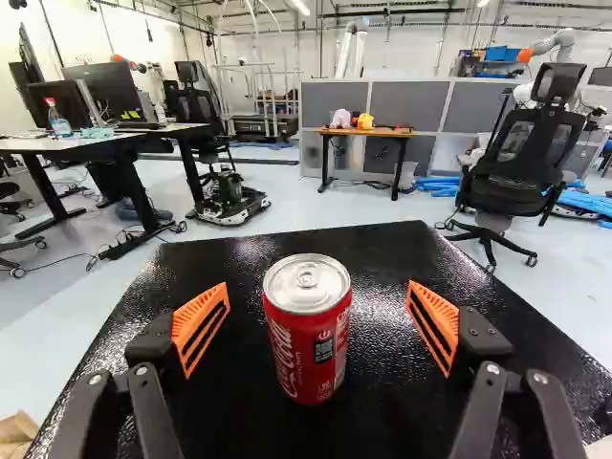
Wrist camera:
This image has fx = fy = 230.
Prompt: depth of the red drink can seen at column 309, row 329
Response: Approximately 0.4 ft.

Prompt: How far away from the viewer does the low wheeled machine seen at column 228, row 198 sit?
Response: Its depth is about 6.9 ft.

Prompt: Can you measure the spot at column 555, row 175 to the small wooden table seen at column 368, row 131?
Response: Somewhere around 5.0 ft.

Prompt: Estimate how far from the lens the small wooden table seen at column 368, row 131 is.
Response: About 7.6 ft.

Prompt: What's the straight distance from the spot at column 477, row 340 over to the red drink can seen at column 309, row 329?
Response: The distance is about 0.3 ft.

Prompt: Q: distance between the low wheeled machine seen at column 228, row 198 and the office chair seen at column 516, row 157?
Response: Approximately 7.0 ft.

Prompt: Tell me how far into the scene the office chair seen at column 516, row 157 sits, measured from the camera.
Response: Its depth is about 4.3 ft.

